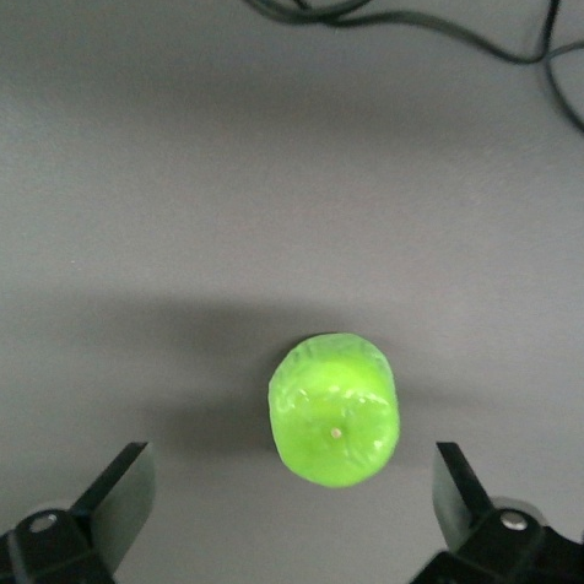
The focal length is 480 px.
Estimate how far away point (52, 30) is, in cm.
25.9
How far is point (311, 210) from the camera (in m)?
0.268
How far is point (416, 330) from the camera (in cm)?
27.5
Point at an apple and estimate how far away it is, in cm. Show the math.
Pixel: (333, 410)
Endpoints: (325, 333), (342, 487)
Size in the image = √((342 - 325)² + (487 - 333)²) = 155 px
True size ≈ 7.5 cm
Distance from the camera = focal length × true size / size in the image = 480 × 7.5 / 155 = 23.2 cm
